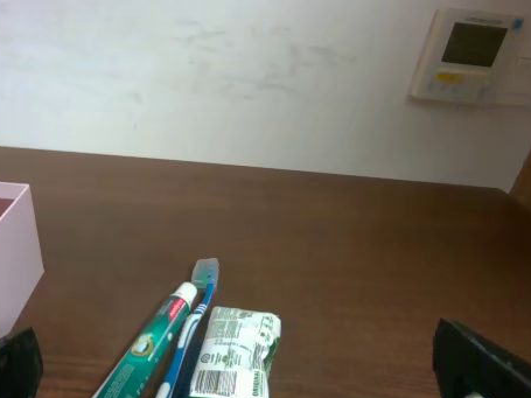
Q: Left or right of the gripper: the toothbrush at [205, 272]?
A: Left
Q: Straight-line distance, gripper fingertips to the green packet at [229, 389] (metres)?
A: 0.161 metres
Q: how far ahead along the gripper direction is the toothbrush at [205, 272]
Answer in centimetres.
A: 23.1 centimetres
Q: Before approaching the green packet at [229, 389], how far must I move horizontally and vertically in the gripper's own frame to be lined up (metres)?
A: Right: 0.004 metres; down: 0.130 metres
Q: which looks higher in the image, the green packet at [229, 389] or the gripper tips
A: The gripper tips
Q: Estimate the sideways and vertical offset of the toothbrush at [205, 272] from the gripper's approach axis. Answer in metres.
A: Left: 0.017 metres; down: 0.134 metres
